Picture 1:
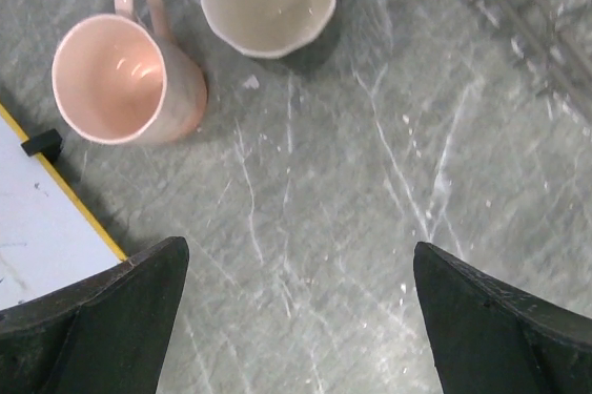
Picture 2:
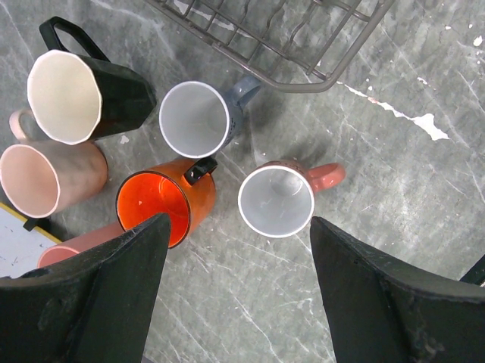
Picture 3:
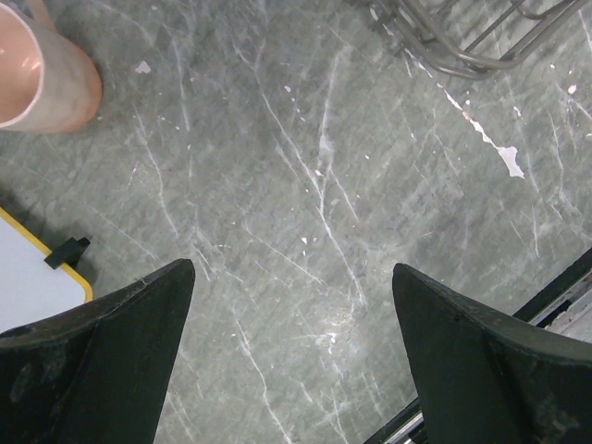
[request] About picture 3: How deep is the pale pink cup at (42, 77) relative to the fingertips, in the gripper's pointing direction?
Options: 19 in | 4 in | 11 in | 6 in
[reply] 6 in
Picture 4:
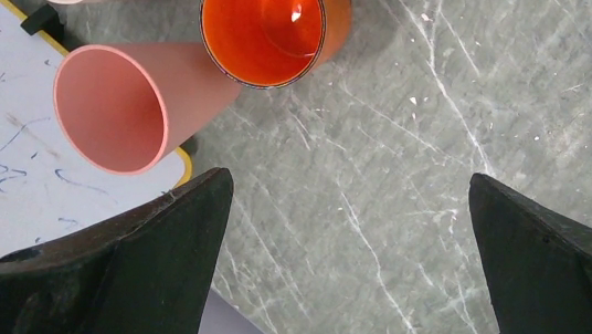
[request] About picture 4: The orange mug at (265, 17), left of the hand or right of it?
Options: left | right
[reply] left
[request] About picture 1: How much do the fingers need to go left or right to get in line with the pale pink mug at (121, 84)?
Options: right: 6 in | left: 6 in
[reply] left: 6 in
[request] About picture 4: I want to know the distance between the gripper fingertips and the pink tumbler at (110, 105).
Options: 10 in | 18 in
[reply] 10 in
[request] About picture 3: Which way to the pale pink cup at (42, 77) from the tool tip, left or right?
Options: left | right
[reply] left
